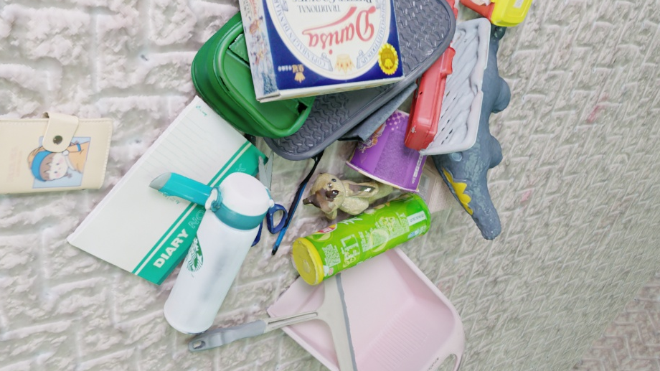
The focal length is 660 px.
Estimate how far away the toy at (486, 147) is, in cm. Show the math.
Edges: (500, 26), (485, 238)
Actual span parallel to the image plane: about 30.9 cm
Apparent span = sqrt((500 - 485)^2 + (238 - 26)^2) = 213 px
Depth = focal length * actual span / apparent span = 660 * 30.9 / 213 = 95.7 cm
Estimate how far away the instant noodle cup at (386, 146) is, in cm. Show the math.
Edges: (355, 149), (422, 173)
Actual span parallel to the image plane: about 9.9 cm
Apparent span = sqrt((422 - 355)^2 + (173 - 149)^2) = 71 px
Depth = focal length * actual span / apparent span = 660 * 9.9 / 71 = 92.0 cm
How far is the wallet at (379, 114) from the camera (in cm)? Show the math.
Edges: (341, 140), (416, 84)
Actual span parallel to the image plane: about 12.1 cm
Apparent span = sqrt((416 - 341)^2 + (140 - 84)^2) = 94 px
Depth = focal length * actual span / apparent span = 660 * 12.1 / 94 = 85.0 cm
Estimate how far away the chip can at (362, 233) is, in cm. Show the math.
Edges: (294, 267), (426, 205)
Actual span parallel to the image plane: about 21.6 cm
Apparent span = sqrt((426 - 294)^2 + (267 - 205)^2) = 146 px
Depth = focal length * actual span / apparent span = 660 * 21.6 / 146 = 97.6 cm
